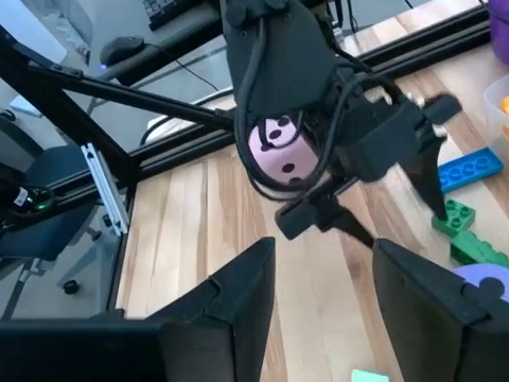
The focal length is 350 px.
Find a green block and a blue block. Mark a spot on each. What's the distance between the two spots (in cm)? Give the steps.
Green block: at (460, 213), depth ≈ 35.9 cm
Blue block: at (475, 166), depth ≈ 39.3 cm
Offset in the image plane ≈ 6.2 cm
Depth offset = 39.3 - 35.9 = 3.4 cm
Straight-line distance = √(offset in the image plane² + depth offset²) = √(6.2² + 3.4²) = 7.1 cm
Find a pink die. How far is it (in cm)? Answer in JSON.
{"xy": [286, 163], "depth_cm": 43.6}
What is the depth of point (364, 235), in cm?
29.9
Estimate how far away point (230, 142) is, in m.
0.586
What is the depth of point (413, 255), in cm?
9.1
